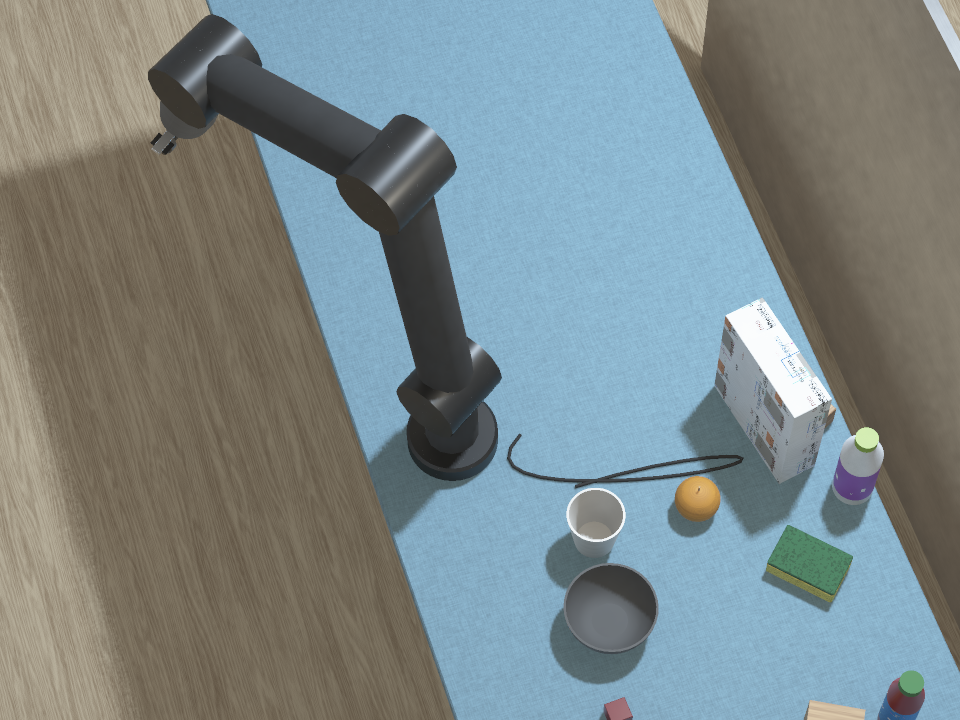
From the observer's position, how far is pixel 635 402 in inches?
125.65

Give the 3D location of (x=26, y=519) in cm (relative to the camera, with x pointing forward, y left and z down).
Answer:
(404.9, 78.9, 27.7)

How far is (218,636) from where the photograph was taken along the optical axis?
3942 mm

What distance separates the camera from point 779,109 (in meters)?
4.043

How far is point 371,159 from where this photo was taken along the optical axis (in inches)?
102.23

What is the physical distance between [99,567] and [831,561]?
58.01 inches

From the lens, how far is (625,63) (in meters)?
3.451

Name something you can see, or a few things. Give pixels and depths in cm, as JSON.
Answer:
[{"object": "box", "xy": [771, 390], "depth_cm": 298.6}, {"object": "sponge", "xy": [809, 563], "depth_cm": 304.5}]

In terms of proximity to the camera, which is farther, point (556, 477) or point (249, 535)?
point (249, 535)

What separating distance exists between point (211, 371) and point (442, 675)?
130.0 cm

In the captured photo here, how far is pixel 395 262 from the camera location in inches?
107.64

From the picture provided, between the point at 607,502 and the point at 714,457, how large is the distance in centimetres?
18.2

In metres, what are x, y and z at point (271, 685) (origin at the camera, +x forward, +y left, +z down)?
(3.900, 0.349, 0.545)

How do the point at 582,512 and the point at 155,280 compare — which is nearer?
the point at 582,512

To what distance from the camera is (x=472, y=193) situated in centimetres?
335.1

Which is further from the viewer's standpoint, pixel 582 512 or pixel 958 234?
pixel 958 234

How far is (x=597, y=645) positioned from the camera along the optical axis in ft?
9.894

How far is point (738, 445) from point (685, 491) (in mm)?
131
